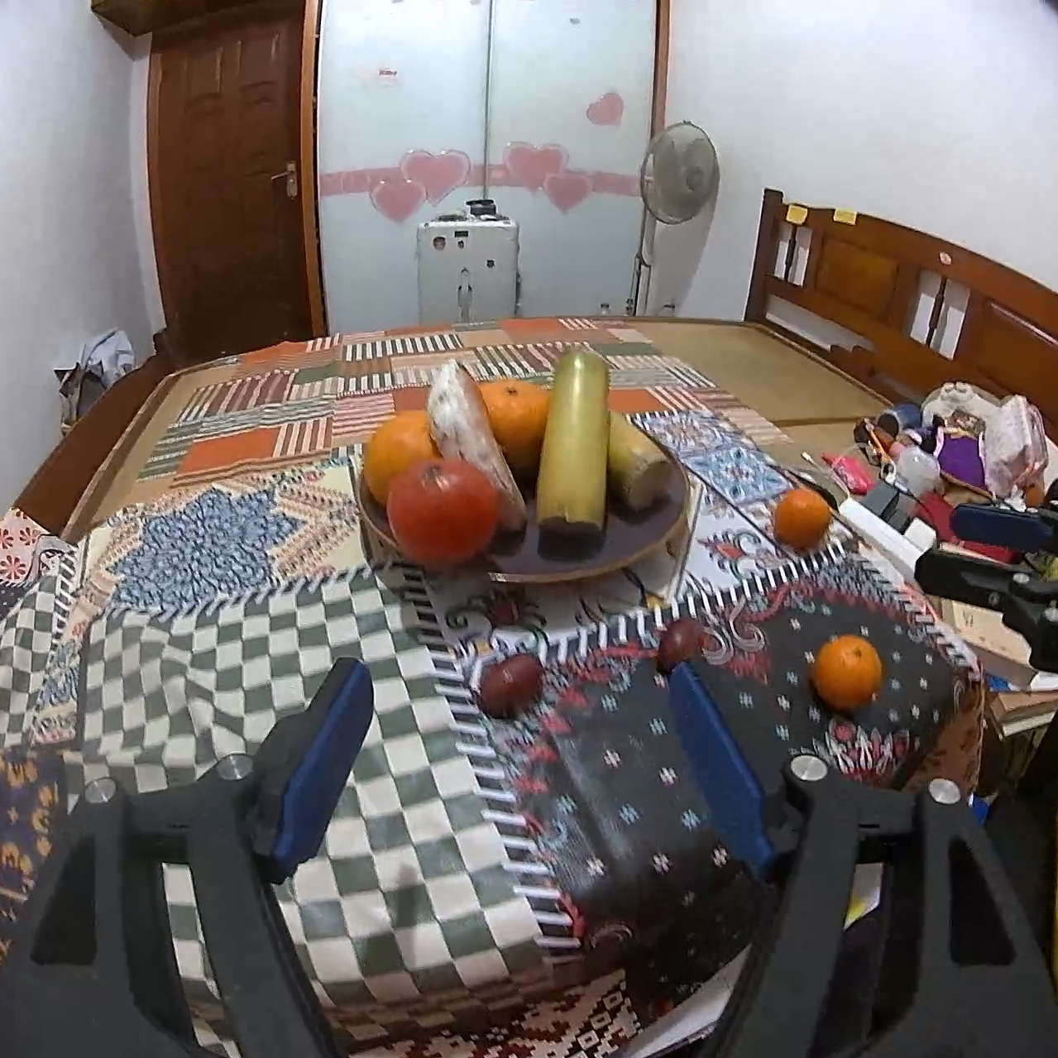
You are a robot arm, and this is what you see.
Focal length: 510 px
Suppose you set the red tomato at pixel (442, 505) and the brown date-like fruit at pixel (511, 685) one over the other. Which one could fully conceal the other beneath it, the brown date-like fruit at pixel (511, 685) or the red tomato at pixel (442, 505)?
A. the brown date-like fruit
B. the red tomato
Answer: B
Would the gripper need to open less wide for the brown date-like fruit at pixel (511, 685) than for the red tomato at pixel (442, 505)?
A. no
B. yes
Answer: B
